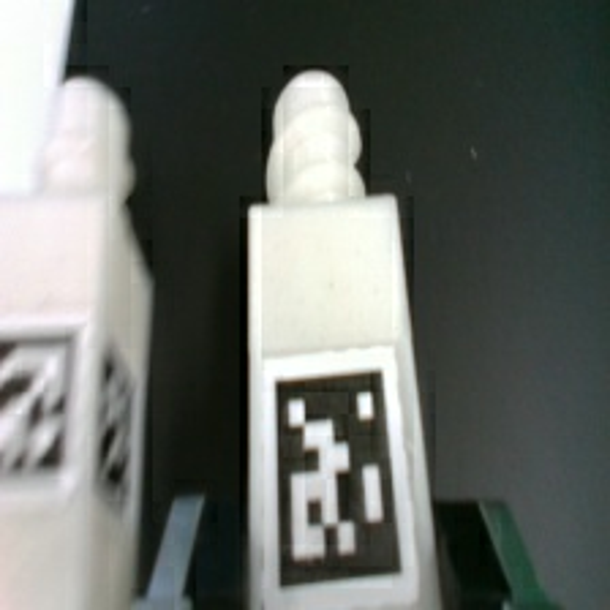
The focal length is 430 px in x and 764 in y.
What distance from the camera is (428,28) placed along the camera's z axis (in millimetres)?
160

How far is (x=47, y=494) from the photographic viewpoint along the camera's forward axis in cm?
8.5

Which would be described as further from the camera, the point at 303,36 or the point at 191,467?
the point at 303,36

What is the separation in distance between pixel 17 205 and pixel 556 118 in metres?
0.165

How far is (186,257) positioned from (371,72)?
75 mm

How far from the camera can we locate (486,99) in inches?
6.02

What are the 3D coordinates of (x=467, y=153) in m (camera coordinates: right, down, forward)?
(0.054, -0.028, 0.147)

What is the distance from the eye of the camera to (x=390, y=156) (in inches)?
5.74

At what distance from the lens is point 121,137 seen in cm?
12.2

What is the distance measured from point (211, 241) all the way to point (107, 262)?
3.9 cm

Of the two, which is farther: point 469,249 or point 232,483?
point 469,249

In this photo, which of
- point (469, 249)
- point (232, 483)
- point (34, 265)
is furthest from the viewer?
point (469, 249)

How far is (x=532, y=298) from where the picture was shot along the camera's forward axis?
135 millimetres

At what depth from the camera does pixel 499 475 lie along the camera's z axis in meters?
0.121

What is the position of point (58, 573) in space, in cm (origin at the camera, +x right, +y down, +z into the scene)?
(-4.8, 2.9, 8.3)

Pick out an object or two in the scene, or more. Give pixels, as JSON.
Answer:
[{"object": "white leg", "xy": [333, 300]}]

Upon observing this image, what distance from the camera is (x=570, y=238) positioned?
0.140m

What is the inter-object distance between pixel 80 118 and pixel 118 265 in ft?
0.091
